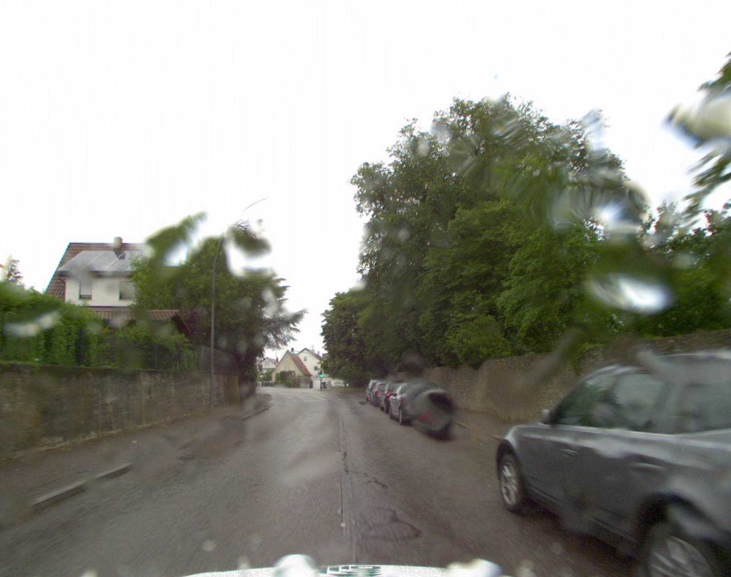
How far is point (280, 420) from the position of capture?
18855mm

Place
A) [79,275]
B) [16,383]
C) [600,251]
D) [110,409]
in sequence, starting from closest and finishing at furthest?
[16,383], [110,409], [600,251], [79,275]

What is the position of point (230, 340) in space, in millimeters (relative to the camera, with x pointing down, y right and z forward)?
(3233, -8527, 30680)

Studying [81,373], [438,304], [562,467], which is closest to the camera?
[562,467]

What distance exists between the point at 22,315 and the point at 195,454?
14.7ft

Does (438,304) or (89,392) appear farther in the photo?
(438,304)

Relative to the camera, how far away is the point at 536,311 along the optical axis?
14.5m

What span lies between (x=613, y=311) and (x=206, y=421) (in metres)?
13.0

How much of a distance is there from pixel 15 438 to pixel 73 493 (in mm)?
3010

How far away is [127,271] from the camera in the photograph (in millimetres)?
32157

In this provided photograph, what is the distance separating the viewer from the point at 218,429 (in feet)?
47.9

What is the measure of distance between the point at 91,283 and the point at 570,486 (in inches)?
1339

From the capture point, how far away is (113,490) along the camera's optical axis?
6464mm

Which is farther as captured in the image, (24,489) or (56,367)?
(56,367)

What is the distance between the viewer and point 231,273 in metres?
26.1

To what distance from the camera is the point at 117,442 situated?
10.9 metres

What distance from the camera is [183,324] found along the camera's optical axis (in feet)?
68.2

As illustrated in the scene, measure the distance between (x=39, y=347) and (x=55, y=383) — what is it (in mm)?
820

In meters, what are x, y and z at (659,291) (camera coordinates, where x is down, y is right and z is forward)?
(0.15, 6.63, 12.11)

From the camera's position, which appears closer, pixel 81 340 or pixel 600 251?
pixel 81 340

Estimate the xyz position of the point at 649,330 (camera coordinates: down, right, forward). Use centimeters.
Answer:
(108, 679, 1267)

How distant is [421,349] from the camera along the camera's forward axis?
117ft

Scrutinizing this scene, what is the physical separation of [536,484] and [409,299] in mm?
29896
